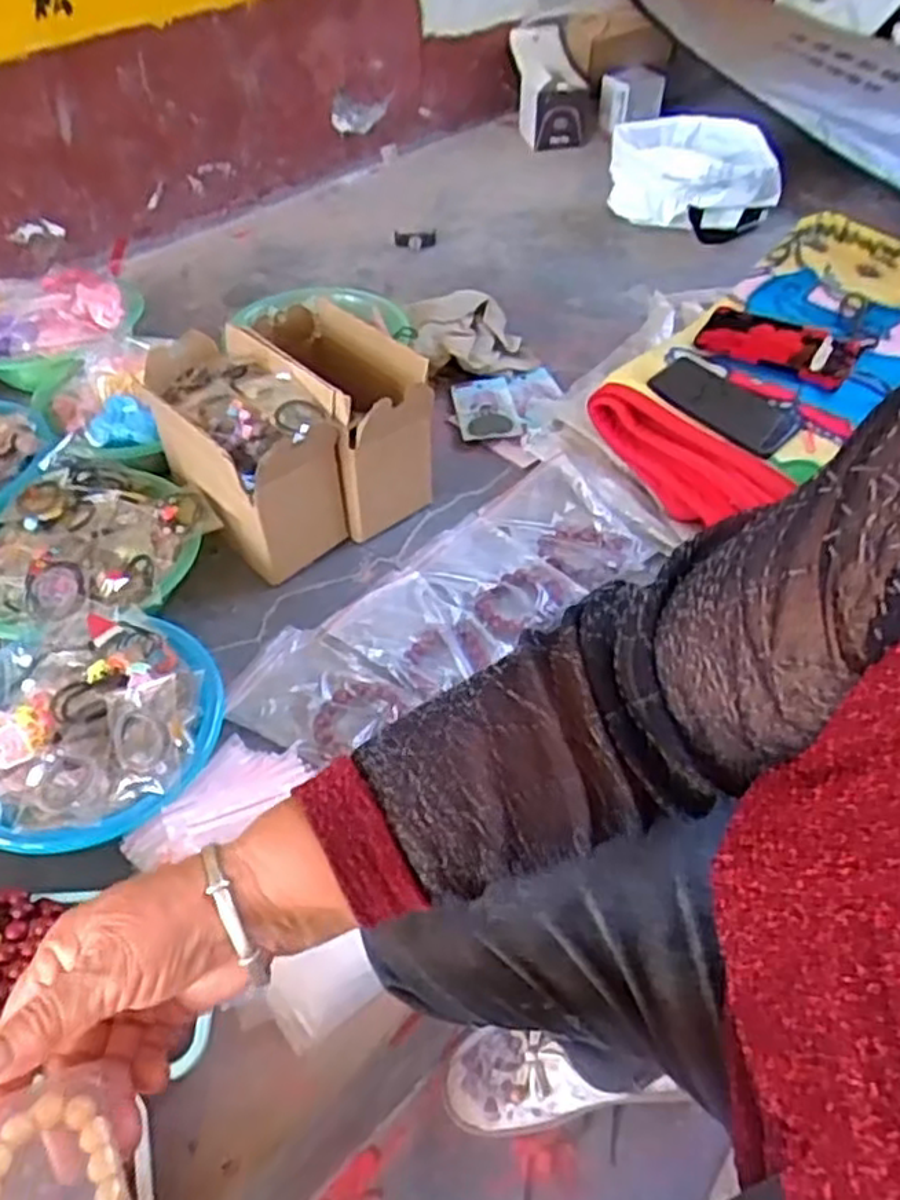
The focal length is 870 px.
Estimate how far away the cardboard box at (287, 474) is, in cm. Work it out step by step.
Endpoints: (159, 346), (328, 553)
Real span ≈ 28.2 cm
Span in pixels = √((328 - 159)² + (553 - 346)²) = 267 px
Depth = focal length × real span / span in pixels = 870 × 28.2 / 267 = 91.9 cm
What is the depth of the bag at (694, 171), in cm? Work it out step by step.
Endpoints: (609, 177), (782, 177)
Real span ≈ 28.5 cm
Span in pixels = 782 - 609 = 173 px
Depth = focal length × real span / span in pixels = 870 × 28.5 / 173 = 143.3 cm
